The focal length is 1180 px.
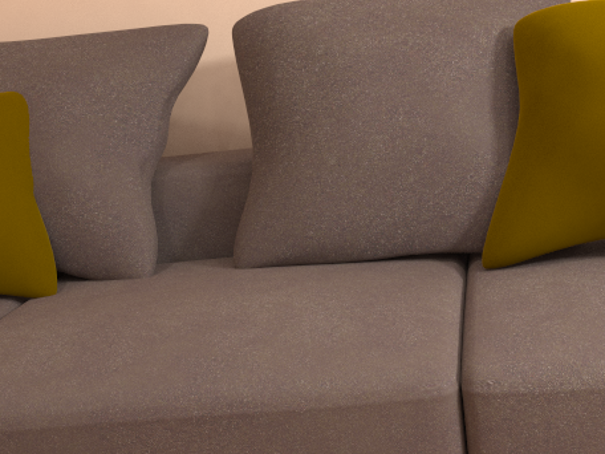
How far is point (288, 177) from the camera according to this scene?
2.57 m

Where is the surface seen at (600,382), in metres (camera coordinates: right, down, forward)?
(0.45, 0.24, 1.77)

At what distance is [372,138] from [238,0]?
0.87 meters

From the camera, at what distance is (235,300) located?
2.26m

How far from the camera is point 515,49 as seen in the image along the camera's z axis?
97.7 inches

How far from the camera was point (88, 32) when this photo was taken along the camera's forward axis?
10.7ft

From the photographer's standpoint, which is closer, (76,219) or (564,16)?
(564,16)

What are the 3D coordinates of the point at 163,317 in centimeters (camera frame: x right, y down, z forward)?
(-26, 17, 221)

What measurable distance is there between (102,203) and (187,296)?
1.52 feet

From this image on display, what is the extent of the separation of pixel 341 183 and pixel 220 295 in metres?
0.38

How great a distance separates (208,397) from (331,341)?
0.80ft

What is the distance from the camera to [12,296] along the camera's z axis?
270 cm

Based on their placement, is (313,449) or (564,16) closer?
(313,449)

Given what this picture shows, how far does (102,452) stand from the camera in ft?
6.27

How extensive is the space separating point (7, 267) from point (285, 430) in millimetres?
1027

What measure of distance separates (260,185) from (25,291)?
57 cm

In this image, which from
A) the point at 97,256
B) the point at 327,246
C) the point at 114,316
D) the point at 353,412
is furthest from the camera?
the point at 97,256

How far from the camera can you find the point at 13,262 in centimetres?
264

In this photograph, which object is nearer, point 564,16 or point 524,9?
point 564,16

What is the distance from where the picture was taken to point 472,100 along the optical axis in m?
2.46

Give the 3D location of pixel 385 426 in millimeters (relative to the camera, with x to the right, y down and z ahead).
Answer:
(131, 314, 1833)

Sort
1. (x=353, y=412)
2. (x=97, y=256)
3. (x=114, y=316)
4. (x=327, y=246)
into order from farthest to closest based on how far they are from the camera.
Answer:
(x=97, y=256) > (x=327, y=246) > (x=114, y=316) > (x=353, y=412)

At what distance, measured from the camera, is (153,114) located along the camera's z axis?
2801 millimetres
